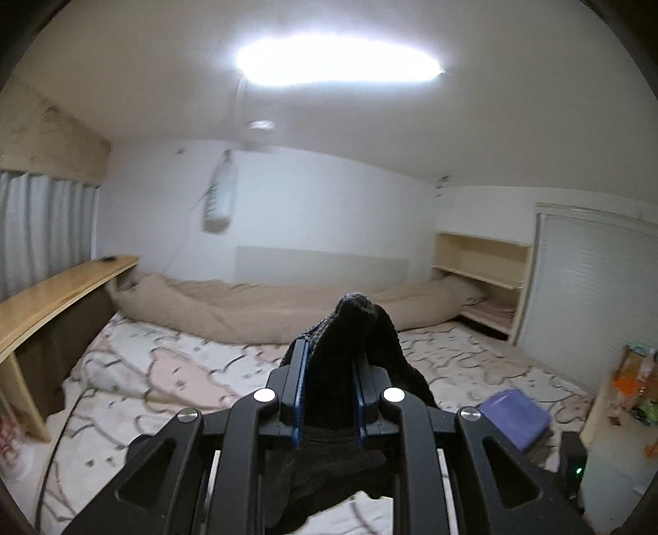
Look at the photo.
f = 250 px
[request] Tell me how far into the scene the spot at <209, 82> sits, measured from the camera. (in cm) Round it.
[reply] 53 cm or so.
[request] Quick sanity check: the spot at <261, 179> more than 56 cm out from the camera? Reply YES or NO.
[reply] YES
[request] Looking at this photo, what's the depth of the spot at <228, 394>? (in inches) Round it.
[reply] About 28 in from the camera.
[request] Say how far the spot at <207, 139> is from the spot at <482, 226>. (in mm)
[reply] 1675 mm
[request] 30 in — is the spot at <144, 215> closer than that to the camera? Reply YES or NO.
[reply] NO
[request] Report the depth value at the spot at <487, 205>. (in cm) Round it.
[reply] About 129 cm.
